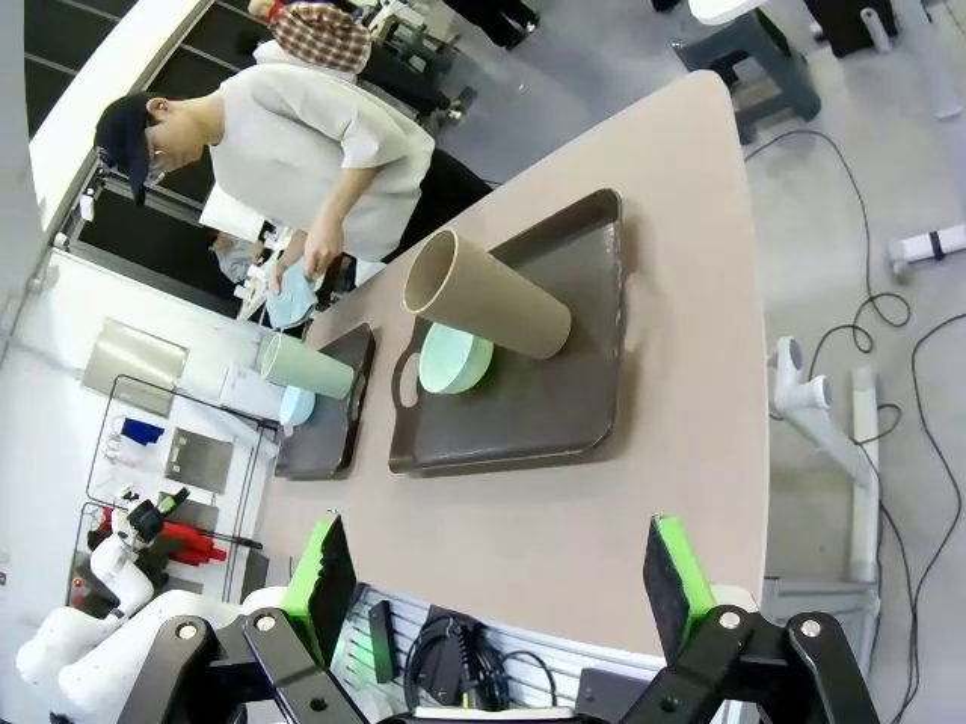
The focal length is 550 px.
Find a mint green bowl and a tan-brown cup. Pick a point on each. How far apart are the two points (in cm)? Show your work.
Mint green bowl: at (455, 358), depth ≈ 63.2 cm
Tan-brown cup: at (464, 290), depth ≈ 47.0 cm
Difference across the image ≈ 5.7 cm
Depth difference = 63.2 − 47.0 = 16.2 cm
Straight-line distance = √(difference across the image² + depth difference²) = √(5.7² + 16.2²) = 17.2 cm
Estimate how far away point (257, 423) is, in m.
4.331
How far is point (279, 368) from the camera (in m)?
0.906
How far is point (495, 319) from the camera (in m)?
0.504
